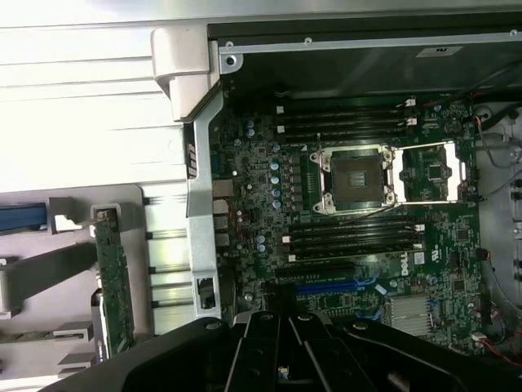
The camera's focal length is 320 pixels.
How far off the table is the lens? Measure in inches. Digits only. 14.5
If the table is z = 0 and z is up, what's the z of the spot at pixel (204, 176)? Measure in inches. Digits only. 5.9
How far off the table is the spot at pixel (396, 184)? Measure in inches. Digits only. 1.0
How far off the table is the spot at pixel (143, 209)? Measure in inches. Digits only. 0.0
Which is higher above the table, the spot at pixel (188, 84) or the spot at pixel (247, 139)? spot at pixel (188, 84)
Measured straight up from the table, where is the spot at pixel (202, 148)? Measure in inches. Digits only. 5.9
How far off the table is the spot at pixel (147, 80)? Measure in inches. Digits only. 0.0
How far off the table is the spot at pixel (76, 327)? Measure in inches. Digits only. 0.8
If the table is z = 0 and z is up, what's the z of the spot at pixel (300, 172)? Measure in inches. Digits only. 0.7
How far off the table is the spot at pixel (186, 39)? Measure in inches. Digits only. 6.6
